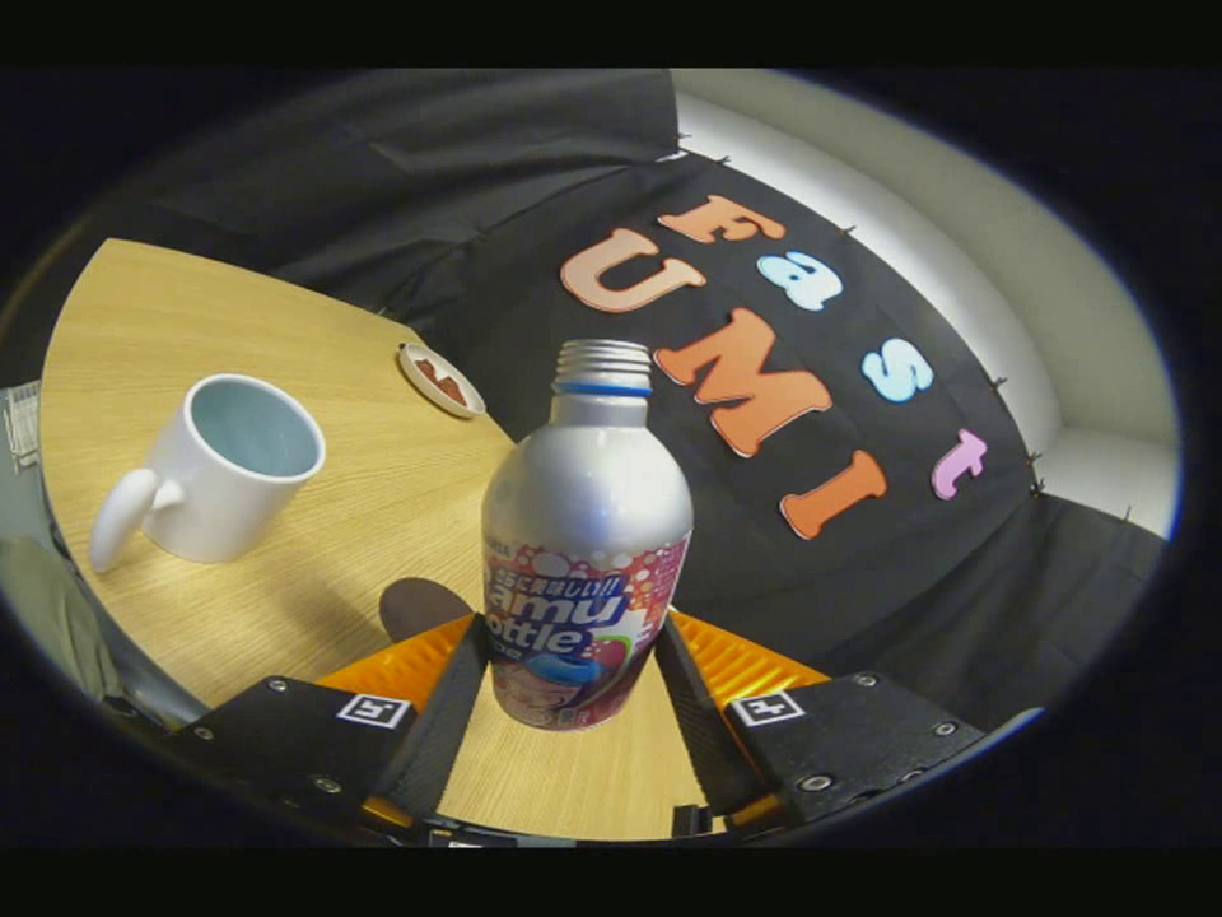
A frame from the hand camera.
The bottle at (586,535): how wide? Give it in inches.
It's about 2.4 in across.
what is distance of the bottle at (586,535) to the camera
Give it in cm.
Maybe 10.4 cm.
